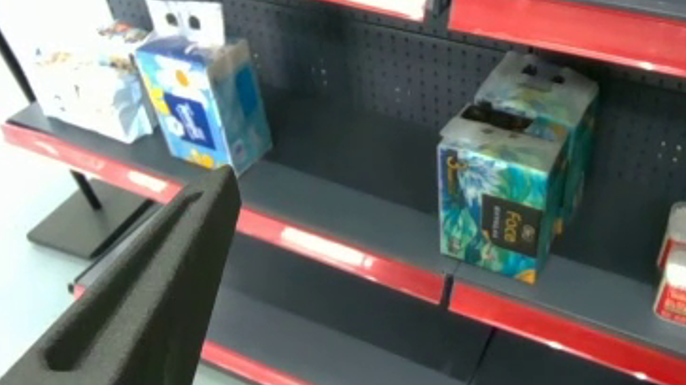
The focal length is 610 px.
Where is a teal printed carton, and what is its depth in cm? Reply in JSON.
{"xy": [497, 161], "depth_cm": 67.4}
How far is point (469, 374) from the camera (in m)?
1.103
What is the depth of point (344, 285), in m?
1.253
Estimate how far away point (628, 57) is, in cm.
48.3
